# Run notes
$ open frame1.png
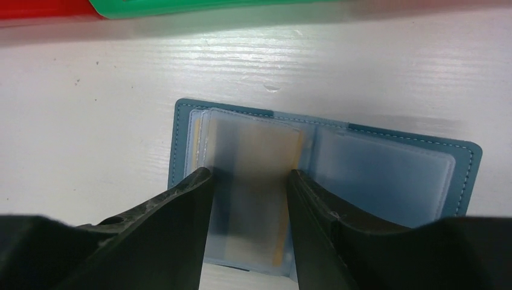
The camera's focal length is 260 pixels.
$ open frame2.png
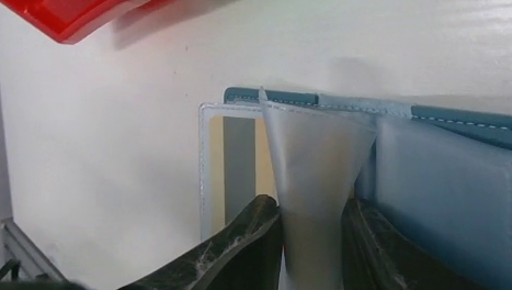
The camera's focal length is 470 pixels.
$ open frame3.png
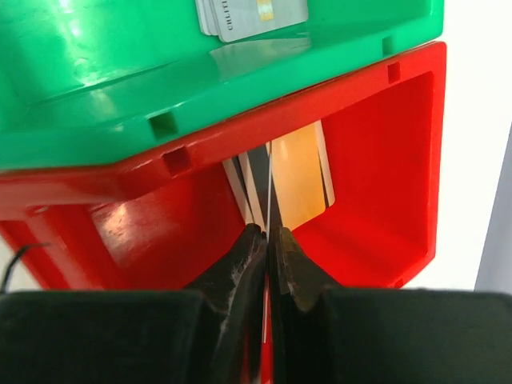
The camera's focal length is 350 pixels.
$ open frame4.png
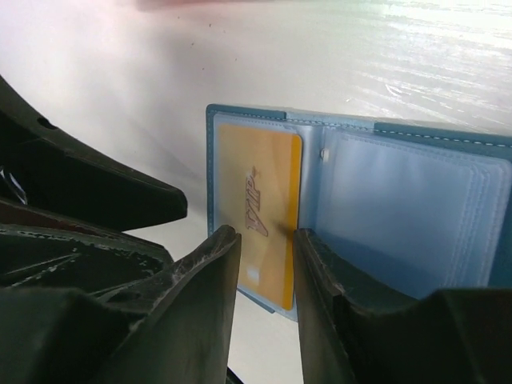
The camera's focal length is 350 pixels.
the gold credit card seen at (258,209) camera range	17.5 cm
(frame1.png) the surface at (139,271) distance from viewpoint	6.0 cm
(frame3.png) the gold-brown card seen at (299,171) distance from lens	19.9 cm
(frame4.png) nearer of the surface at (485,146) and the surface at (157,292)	the surface at (157,292)
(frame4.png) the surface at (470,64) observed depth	10.7 cm
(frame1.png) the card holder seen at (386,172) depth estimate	14.0 cm
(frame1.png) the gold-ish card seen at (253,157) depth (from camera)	14.5 cm
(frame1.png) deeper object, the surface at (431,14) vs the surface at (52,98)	the surface at (52,98)
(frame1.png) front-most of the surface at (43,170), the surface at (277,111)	the surface at (277,111)
